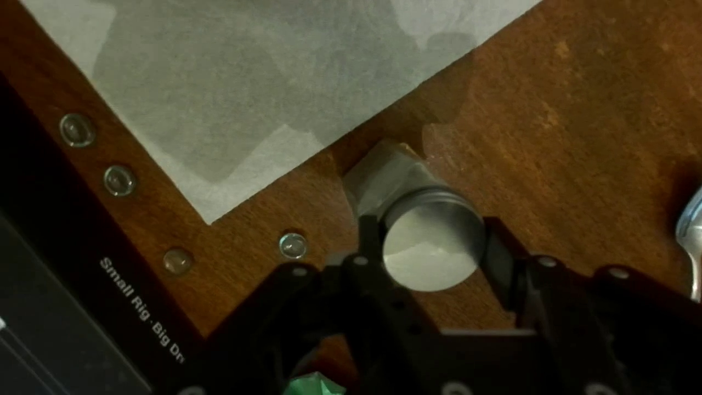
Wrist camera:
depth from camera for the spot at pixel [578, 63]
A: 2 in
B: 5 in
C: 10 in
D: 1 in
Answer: C: 10 in
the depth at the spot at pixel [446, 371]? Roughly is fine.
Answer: 3 in.
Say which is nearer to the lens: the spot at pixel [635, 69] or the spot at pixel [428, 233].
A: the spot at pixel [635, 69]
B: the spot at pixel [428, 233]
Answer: B: the spot at pixel [428, 233]
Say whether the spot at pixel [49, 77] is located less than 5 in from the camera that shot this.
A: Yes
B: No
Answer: B: No
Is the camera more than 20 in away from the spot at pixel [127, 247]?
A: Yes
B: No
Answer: B: No
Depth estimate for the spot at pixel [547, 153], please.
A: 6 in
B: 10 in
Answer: B: 10 in
